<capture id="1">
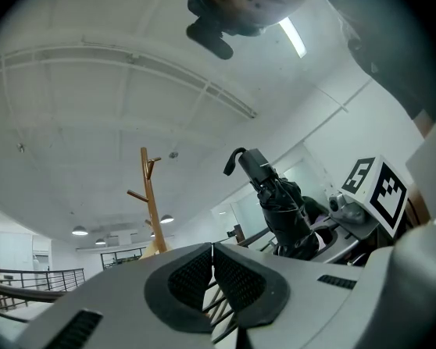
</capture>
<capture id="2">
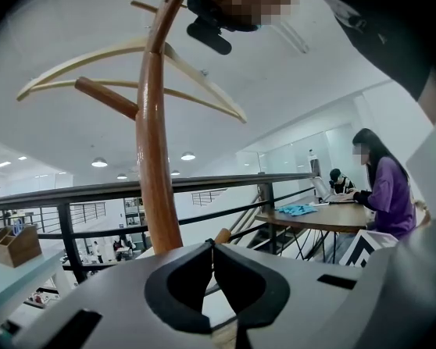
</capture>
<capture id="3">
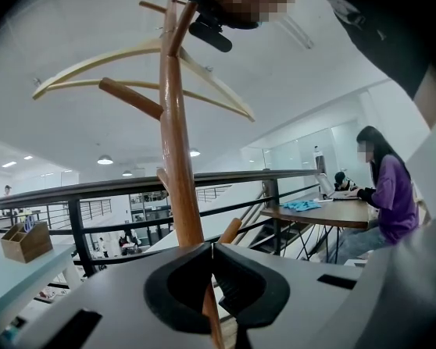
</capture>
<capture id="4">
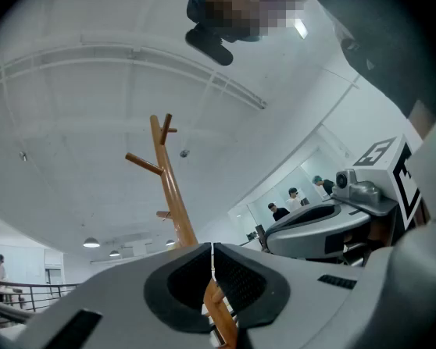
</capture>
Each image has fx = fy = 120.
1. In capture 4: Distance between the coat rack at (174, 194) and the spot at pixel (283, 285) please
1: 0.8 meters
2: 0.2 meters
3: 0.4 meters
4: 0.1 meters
2
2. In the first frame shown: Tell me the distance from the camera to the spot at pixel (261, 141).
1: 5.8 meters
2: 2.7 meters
2
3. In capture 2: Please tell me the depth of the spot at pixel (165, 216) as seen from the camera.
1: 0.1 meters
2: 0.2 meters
1
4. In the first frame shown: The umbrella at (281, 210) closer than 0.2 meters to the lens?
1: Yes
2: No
1
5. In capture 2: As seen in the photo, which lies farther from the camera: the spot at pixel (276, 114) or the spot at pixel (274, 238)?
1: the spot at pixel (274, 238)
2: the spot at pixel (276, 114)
2
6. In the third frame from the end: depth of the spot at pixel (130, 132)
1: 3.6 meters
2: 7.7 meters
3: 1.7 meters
1
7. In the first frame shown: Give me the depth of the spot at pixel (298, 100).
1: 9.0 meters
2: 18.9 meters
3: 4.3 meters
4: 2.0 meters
4
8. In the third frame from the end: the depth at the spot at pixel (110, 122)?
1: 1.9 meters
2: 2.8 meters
2
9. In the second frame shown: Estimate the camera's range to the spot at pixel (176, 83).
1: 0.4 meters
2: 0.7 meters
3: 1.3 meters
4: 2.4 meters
4
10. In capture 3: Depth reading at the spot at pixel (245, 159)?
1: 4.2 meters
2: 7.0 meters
1
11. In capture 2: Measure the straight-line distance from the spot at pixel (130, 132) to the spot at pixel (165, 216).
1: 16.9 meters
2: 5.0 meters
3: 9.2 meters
2
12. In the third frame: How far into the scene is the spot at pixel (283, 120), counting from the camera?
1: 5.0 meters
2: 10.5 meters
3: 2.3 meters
3
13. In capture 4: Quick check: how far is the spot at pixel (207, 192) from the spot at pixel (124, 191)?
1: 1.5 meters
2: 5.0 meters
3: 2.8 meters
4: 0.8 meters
3
